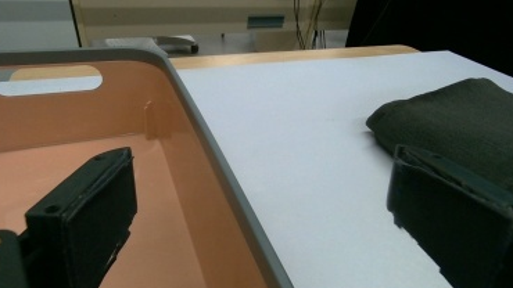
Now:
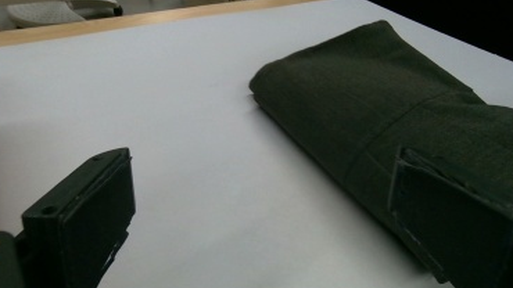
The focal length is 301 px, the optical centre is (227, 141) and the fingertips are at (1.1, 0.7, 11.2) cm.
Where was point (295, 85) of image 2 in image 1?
[423, 126]
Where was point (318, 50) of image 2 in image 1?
[438, 96]
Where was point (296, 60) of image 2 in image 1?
[418, 103]
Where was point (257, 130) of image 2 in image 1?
[377, 164]
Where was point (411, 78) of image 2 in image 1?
out of view
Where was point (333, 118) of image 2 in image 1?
[469, 159]
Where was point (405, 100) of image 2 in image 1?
out of view
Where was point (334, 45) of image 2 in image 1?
[454, 92]
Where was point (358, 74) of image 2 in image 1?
[484, 122]
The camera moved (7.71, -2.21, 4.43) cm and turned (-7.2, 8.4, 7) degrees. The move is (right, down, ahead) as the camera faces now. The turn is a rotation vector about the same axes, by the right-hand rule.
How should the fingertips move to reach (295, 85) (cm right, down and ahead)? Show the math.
Match in image 1: (423, 126)
Lens distortion: small
Without the rotation = (423, 126) rotated by (7.2, -8.4, -7) degrees = (363, 70)
Parallax in x = 363 − 295 = 68 px
Pixels from centre = 363 − 227 = 136 px
Depth = (focal length × move right − pixels from centre × move ahead) / parallax = (301 × 7.71 − 136 × 4.43) / 68 = (2320.71 − 602.48) / 68 = 1718.23 / 68 = 25.3 cm
Right of the camera = (x − centre x) × depth / focal length = (295 − 227) × 25.3 / 301 = 5.7 cm
Down from the camera = (y − centre y) × depth / focal length = (85 − 141) × 25.3 / 301 = -4.7 cm
From the fingertips = (right, down, depth) − fingertips = (5.7, -4.7, 25.3) − (1.1, 0.7, 11.2) = (4.6, -5.4, 14.1) cm
Between the fingers? no
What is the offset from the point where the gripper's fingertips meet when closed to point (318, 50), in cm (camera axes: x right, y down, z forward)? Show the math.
Match in image 1: (438, 96)
Lens distortion: small
Without the rotation = (438, 96) rotated by (7.2, -8.4, -7) degrees = (375, 40)
Parallax in x = 375 − 318 = 57 px
Pixels from centre = 375 − 227 = 148 px
Depth = (focal length × move right − pixels from centre × move ahead) / parallax = (301 × 7.71 − 148 × 4.43) / 57 = (2320.71 − 655.64) / 57 = 1665.07 / 57 = 29.2 cm
Right of the camera = (x − centre x) × depth / focal length = (318 − 227) × 29.2 / 301 = 8.8 cm
Down from the camera = (y − centre y) × depth / focal length = (50 − 141) × 29.2 / 301 = -8.8 cm
From the fingertips = (right, down, depth) − fingertips = (8.8, -8.8, 29.2) − (1.1, 0.7, 11.2) = (7.7, -9.5, 18.0) cm
Between the fingers? no
